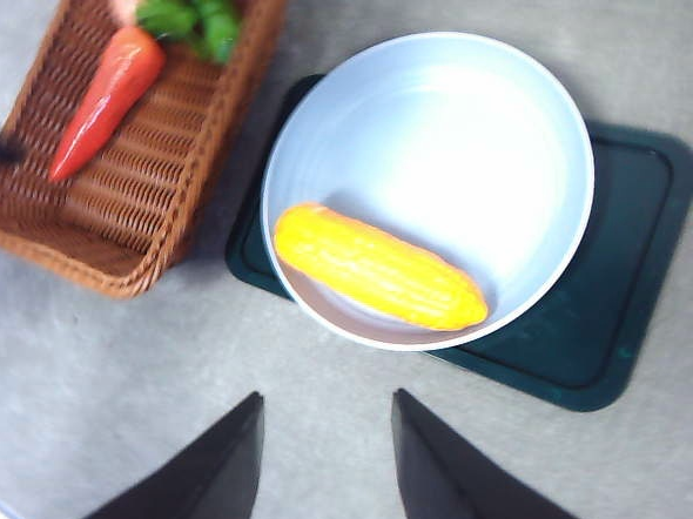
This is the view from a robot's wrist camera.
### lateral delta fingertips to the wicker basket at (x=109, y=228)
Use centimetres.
left: 17.0

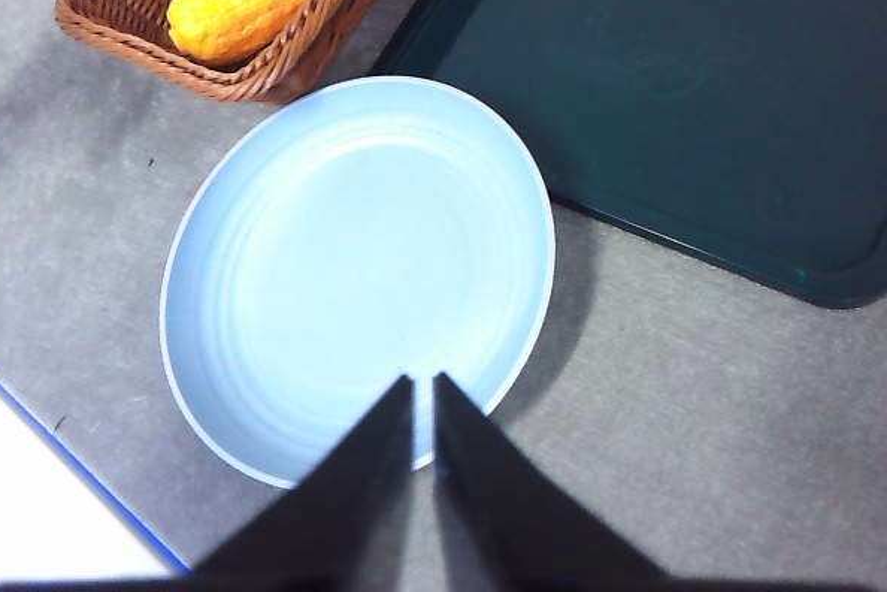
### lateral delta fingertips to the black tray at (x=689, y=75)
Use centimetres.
right: 12.3

